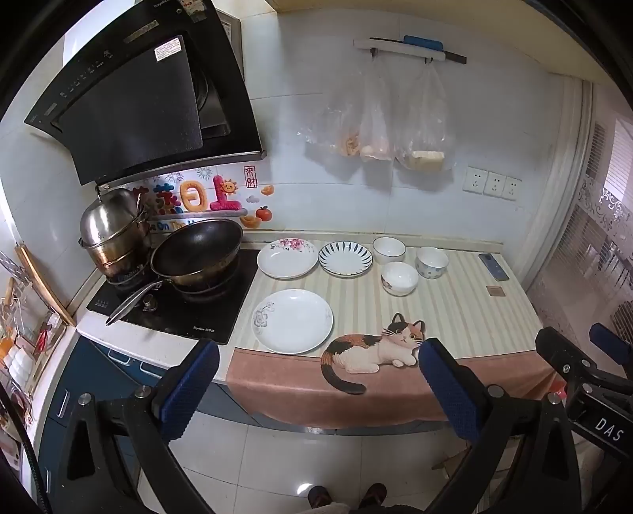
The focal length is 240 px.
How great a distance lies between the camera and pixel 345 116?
54.4 cm

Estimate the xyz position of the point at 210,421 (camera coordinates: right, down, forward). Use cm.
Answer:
(-59.2, 84.3, 104.5)

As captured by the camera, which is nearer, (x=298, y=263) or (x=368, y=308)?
(x=368, y=308)

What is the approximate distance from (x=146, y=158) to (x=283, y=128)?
16.37 inches

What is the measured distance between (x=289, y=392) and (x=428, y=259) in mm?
593

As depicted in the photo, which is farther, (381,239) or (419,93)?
(381,239)

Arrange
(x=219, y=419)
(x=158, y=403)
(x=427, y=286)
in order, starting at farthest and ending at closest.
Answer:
(x=219, y=419) → (x=427, y=286) → (x=158, y=403)

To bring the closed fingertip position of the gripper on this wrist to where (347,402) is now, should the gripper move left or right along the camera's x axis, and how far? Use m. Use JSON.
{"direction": "right", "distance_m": 0.070}

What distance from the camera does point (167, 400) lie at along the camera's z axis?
6.4cm

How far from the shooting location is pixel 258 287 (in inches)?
29.16

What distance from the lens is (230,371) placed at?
521 millimetres

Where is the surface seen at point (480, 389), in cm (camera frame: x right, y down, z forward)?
(5.8, 4.3, 6.4)

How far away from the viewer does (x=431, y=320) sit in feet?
2.04

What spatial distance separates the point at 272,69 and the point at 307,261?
64.1 centimetres

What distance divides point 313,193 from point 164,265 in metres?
0.54

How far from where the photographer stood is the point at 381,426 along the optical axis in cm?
58.1

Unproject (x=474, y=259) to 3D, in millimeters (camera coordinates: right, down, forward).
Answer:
(625, -35, 822)

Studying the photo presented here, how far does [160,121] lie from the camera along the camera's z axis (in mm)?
424

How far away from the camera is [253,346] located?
0.58 meters

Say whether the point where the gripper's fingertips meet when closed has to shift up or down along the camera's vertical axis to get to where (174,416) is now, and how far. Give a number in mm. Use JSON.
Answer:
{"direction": "down", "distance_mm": 19}

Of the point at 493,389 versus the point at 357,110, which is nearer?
the point at 493,389

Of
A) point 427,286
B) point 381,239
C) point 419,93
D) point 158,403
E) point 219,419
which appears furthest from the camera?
point 219,419

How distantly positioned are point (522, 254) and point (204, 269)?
1136 millimetres

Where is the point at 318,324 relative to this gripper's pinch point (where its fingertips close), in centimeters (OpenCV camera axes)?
(0.2, 11.2, 49.2)

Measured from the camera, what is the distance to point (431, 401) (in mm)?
483

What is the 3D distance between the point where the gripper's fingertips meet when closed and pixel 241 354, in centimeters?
50.3

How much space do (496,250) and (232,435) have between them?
5.139ft
